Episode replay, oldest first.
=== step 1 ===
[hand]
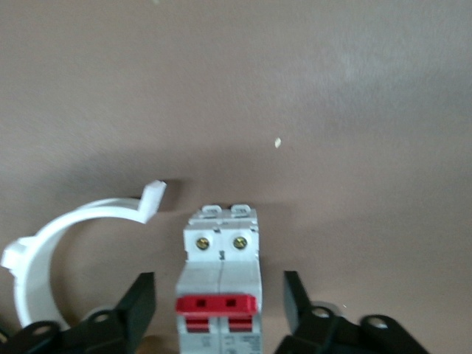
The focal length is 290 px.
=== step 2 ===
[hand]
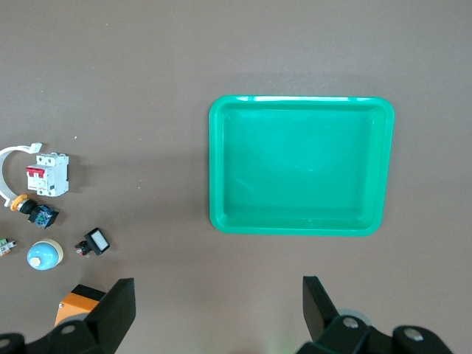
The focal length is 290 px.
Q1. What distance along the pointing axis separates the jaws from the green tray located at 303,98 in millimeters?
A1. Roughly 366 mm.

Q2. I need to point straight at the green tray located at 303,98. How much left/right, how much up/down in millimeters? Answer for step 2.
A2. Go 130 mm to the right and 161 mm up.

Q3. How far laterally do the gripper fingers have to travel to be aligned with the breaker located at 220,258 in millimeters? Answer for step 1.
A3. It comes to 2 mm to the right.

